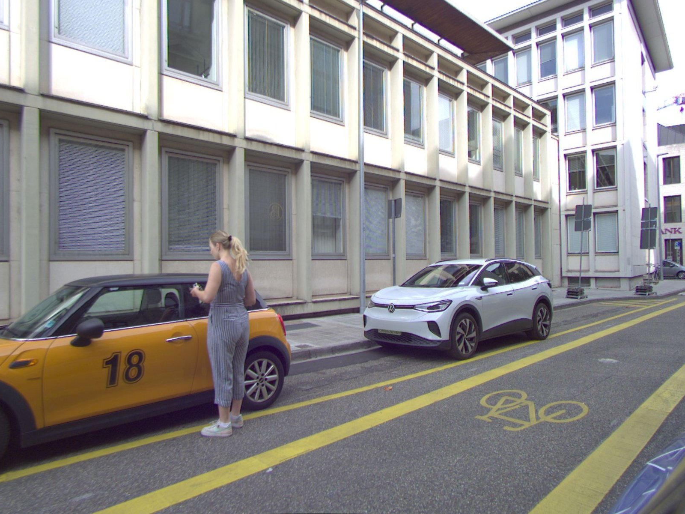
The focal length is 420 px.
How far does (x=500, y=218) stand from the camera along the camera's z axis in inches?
701

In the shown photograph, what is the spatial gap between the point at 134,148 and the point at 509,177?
51.7 feet

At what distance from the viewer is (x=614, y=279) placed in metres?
22.6

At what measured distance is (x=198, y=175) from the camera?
959 cm

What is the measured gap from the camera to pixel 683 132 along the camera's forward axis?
43.2 meters

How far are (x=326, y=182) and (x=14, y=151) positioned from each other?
7327 millimetres

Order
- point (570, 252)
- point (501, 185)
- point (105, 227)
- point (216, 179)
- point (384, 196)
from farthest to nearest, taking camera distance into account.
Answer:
point (570, 252), point (501, 185), point (384, 196), point (216, 179), point (105, 227)

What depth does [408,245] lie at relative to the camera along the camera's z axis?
1415 cm

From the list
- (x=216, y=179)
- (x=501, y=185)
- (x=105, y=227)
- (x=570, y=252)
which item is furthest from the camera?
(x=570, y=252)

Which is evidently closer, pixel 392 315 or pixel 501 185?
pixel 392 315

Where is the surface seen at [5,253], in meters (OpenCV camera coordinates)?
(-5.54, -0.05, 6.69)

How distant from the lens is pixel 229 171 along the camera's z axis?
9537mm

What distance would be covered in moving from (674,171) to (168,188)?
2174 inches

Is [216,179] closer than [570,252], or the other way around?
[216,179]

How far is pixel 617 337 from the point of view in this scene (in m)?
8.66

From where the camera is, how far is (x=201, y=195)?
9.55m

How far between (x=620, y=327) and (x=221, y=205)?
9389 millimetres

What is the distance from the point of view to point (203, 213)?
376 inches

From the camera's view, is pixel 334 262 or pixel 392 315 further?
pixel 334 262

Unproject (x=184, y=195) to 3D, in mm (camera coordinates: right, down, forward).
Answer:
(-3538, -1321, 9326)

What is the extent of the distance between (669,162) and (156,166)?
54682 millimetres

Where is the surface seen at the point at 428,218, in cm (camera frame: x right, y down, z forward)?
(294, -128, 1489)

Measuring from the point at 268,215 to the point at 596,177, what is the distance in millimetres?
19600
